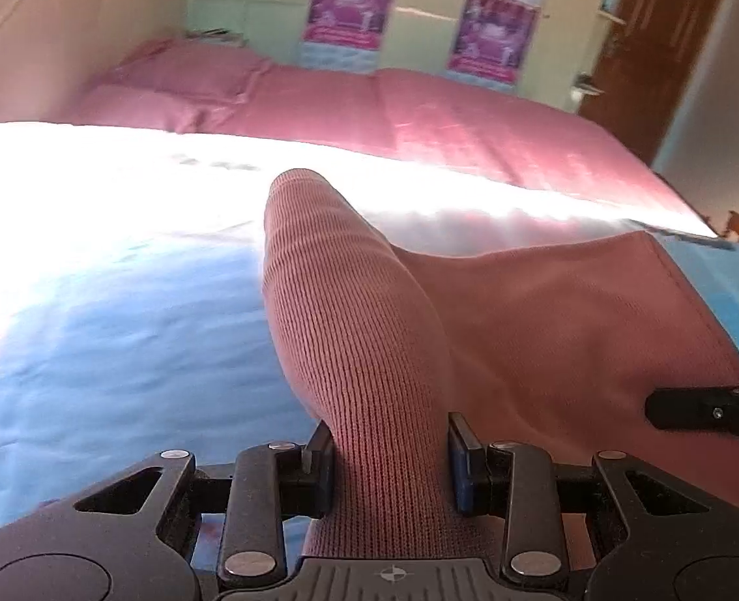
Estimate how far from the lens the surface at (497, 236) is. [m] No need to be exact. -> Depth: 0.44 metres.
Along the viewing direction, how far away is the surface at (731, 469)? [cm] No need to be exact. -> Roughly 16 centimetres.
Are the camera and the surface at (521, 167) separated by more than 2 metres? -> no
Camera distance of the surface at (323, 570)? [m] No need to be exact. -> 0.06 metres, roughly.
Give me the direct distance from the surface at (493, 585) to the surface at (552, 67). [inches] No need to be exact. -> Around 112 inches.
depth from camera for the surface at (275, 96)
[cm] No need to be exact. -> Depth: 141 centimetres.
